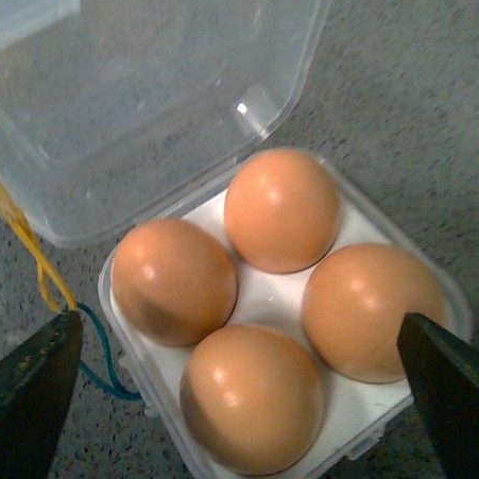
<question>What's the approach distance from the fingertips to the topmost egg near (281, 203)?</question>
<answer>approx. 0.045 metres</answer>
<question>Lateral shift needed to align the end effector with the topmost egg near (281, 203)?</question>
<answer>0.018 metres right</answer>
